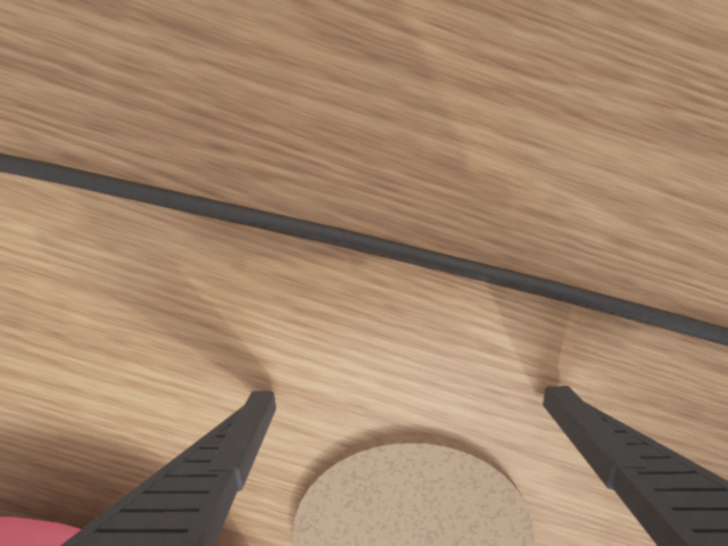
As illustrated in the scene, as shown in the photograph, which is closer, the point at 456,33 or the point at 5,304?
the point at 456,33

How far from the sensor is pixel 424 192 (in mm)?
83

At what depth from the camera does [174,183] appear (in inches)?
3.36

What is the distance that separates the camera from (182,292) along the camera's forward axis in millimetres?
93

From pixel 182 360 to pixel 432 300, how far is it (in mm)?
87

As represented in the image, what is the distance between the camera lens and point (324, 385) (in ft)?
0.322

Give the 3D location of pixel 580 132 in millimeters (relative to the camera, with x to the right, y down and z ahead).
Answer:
(59, -38, 79)

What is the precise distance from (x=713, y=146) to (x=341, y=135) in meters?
0.102

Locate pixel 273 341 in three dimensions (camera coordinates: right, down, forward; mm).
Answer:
(-30, 23, 95)

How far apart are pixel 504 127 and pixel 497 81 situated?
1.2 cm

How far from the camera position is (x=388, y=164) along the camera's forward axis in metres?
0.082

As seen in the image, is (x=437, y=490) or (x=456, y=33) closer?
(x=456, y=33)

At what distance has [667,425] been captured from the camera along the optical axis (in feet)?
0.318

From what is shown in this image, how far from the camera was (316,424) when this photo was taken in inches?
4.01

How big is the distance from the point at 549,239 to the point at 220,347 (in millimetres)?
110

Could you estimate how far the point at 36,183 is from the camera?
87mm

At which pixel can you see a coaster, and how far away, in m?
(412, 497), 0.102 m
